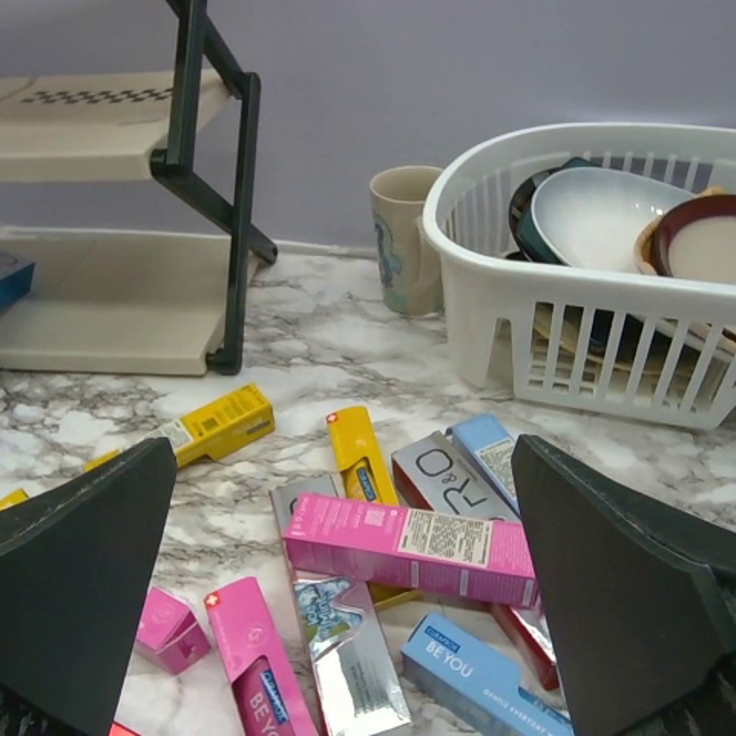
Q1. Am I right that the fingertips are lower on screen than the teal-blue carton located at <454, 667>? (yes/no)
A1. No.

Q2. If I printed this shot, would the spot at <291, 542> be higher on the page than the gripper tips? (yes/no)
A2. No.

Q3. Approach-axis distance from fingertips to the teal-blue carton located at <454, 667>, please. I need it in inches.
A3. That'd be 0.4 inches.

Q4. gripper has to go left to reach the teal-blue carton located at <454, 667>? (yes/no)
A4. no

